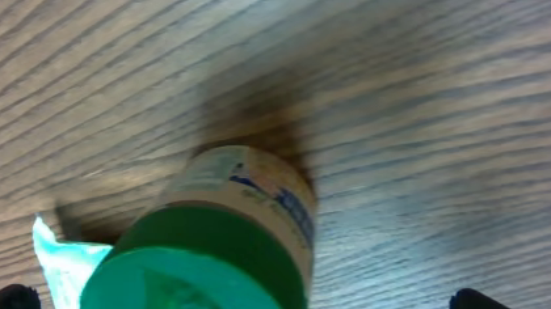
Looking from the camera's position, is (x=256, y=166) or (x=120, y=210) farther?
(x=120, y=210)

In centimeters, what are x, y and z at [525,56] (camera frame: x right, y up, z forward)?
(9.0, 3.5, 15.9)

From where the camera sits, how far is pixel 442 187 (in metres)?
0.179

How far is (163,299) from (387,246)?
0.366ft

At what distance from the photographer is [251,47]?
0.170 m

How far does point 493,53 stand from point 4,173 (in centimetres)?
22.8

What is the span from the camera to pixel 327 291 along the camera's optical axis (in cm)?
20.4

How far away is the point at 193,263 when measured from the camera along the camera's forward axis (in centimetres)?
10.8

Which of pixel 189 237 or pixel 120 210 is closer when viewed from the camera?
pixel 189 237

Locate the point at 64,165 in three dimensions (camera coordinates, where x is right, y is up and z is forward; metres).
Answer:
(-0.103, -0.006, 0.200)

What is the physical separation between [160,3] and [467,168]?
140 millimetres

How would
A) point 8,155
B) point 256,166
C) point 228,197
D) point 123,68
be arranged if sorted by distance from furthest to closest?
point 8,155 → point 123,68 → point 256,166 → point 228,197

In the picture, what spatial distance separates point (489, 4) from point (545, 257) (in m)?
0.106

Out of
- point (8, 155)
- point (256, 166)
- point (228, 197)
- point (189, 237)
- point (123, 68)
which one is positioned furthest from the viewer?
point (8, 155)

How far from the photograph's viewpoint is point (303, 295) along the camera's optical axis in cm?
12.5

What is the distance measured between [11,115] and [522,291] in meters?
0.246

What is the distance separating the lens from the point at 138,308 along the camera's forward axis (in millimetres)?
116

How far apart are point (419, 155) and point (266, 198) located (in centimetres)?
7.2

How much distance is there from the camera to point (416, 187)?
0.181 metres

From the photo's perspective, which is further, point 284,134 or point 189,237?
point 284,134

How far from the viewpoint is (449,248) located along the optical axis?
18.8 cm

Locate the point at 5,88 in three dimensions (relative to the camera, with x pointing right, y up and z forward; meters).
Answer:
(-0.127, 0.031, 0.190)

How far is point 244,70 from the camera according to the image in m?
0.173
